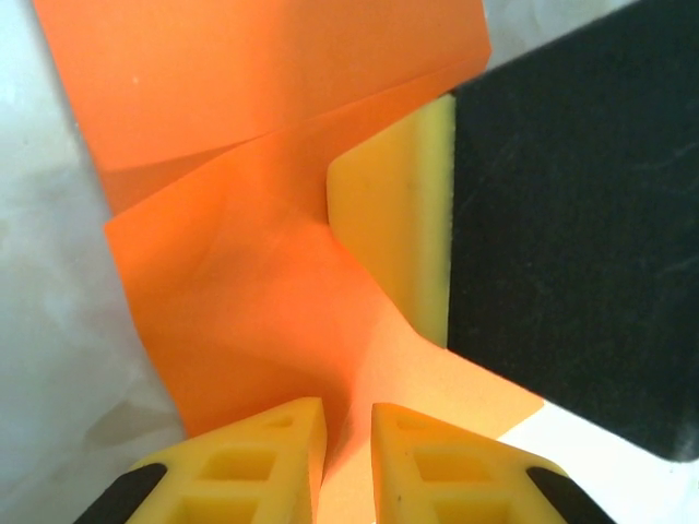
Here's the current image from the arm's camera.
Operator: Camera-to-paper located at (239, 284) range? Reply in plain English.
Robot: The camera is 8.4 cm from the paper located at (239, 284).
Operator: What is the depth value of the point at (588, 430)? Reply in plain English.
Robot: 13.9 cm, roughly.
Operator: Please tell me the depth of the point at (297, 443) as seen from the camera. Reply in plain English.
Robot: Depth: 7.2 cm.
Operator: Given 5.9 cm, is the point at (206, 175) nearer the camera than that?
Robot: No
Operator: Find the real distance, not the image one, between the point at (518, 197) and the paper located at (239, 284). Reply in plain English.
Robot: I get 5.5 cm.
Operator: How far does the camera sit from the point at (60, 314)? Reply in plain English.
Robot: That's 7.1 cm.
